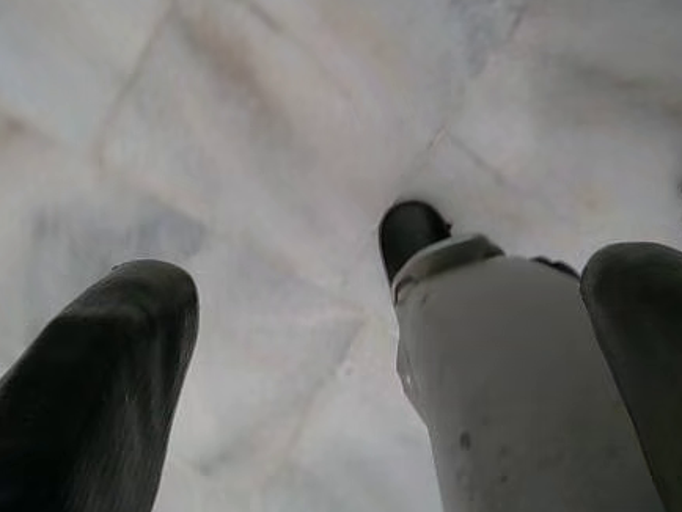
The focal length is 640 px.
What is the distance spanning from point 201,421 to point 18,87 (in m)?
0.37

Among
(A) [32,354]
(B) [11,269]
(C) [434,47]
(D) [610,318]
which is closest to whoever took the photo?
(A) [32,354]

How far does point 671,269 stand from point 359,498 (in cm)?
63.1

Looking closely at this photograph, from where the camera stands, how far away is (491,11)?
22.31 inches

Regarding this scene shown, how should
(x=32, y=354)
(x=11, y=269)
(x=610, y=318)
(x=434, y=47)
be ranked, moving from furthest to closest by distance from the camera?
(x=11, y=269), (x=434, y=47), (x=610, y=318), (x=32, y=354)

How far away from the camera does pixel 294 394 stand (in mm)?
650

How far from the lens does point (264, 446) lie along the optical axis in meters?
0.66

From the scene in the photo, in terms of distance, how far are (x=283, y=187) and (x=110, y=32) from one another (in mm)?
215

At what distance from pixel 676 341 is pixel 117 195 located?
0.61m

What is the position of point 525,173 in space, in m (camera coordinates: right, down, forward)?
(0.172, -0.076, 0.592)

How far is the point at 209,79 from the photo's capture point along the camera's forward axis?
1.965 ft

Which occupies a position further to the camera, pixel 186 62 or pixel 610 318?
pixel 186 62

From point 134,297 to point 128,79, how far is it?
57.7cm

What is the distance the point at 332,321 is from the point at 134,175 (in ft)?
0.78

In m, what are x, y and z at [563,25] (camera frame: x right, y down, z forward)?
(0.198, -0.205, 0.564)

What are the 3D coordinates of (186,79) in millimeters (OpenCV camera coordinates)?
(-144, -165, 601)

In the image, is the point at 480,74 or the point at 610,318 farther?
the point at 480,74

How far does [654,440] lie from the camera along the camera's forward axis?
8.6 cm

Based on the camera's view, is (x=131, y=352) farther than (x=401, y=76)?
No

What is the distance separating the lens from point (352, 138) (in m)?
0.60

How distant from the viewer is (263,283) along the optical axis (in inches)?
24.87

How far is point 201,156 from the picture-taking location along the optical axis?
0.61 metres

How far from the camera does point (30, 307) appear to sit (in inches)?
25.99
